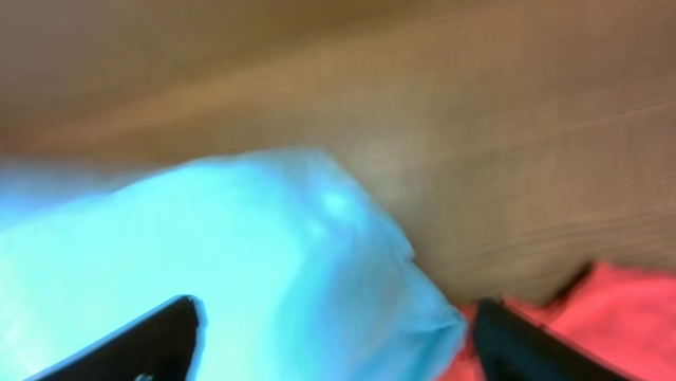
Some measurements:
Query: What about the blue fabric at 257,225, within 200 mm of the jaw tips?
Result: No
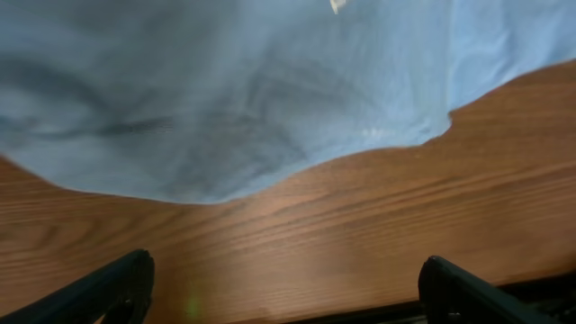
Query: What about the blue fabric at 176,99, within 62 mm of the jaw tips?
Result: No
